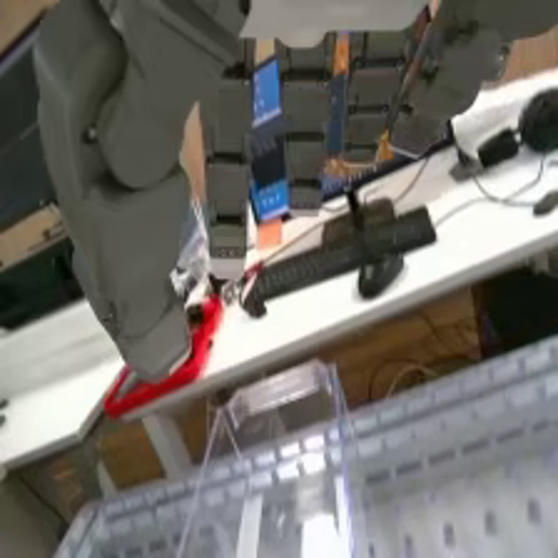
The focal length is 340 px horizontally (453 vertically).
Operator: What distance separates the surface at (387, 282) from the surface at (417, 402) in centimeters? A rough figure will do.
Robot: Roughly 33 cm in a straight line.
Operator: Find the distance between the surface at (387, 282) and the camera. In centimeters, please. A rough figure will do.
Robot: It's roughly 62 cm from the lens.
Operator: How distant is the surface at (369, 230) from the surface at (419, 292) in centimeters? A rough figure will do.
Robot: It comes to 29 cm.
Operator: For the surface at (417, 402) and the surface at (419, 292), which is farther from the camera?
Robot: That's the surface at (419, 292).
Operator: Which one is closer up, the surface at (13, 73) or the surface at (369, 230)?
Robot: I'd say the surface at (369, 230).
